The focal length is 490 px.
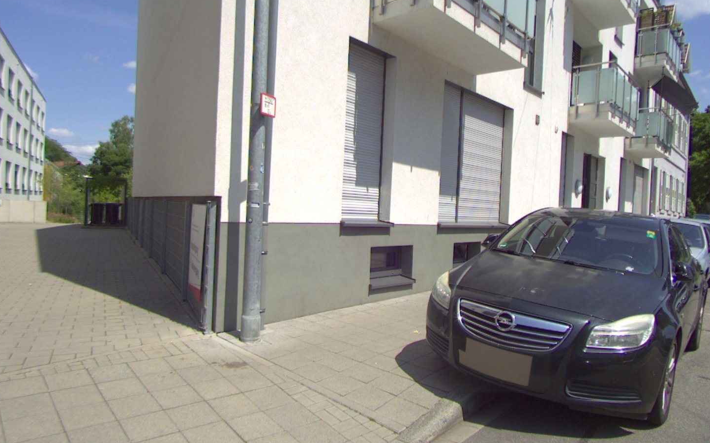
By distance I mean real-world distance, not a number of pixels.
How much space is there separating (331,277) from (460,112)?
14.5 feet

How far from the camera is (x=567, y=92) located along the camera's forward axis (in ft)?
42.3

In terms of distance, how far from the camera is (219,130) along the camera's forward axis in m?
4.85

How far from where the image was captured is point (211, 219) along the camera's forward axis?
487 cm

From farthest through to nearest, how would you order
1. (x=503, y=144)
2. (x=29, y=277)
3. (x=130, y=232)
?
(x=130, y=232) > (x=503, y=144) > (x=29, y=277)

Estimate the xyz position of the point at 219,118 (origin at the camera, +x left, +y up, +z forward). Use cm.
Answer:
(138, 100, 485)

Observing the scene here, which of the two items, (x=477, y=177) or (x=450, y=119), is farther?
(x=477, y=177)

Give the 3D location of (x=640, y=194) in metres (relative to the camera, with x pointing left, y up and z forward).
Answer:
(-11.82, 1.09, 21.03)

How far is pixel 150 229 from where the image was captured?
35.3 feet

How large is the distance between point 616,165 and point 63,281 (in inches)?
659

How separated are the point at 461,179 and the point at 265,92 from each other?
541 centimetres

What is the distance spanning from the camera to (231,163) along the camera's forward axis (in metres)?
4.99

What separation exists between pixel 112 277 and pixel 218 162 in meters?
4.42

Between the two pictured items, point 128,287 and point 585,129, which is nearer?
point 128,287

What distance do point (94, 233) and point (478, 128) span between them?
14.6m

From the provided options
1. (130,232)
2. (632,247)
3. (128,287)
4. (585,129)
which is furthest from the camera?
(130,232)

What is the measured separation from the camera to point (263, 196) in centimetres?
476

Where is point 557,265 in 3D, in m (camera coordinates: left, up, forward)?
(-1.67, -0.35, 4.16)

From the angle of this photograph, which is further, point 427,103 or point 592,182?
point 592,182

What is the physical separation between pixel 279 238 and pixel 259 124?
54.4 inches

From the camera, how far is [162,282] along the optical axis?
765 cm

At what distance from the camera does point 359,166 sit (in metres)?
6.90

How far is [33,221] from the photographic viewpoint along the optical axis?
21.9 meters
